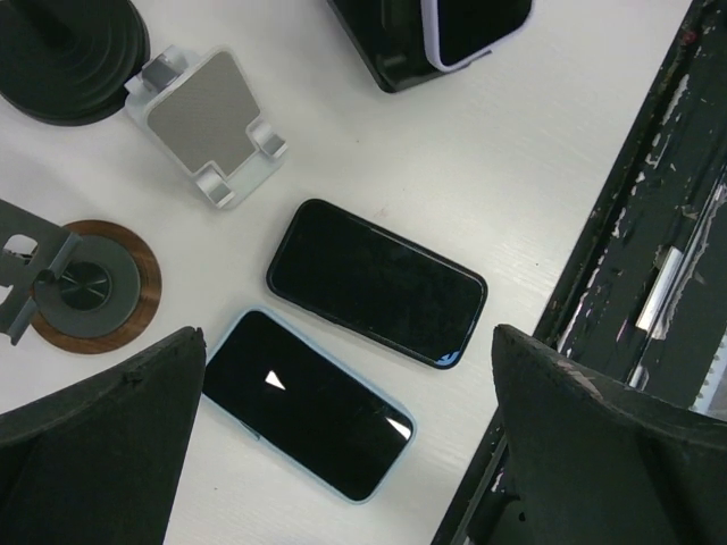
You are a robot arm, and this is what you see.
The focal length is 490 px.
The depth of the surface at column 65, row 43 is 33.2 cm.
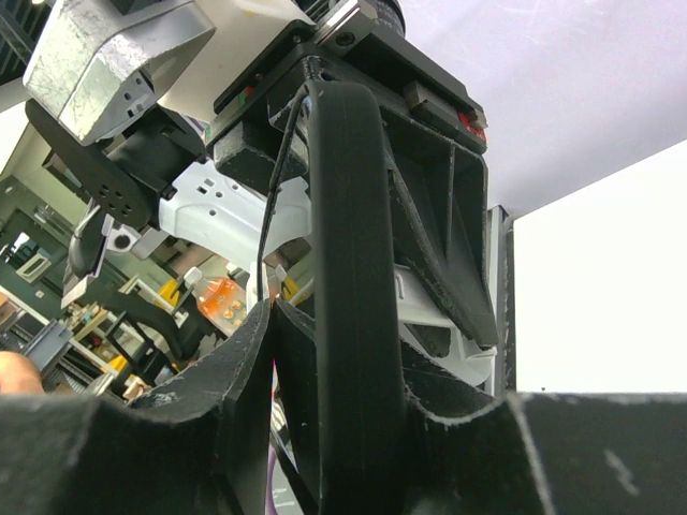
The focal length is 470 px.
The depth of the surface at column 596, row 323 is 41.6 cm.
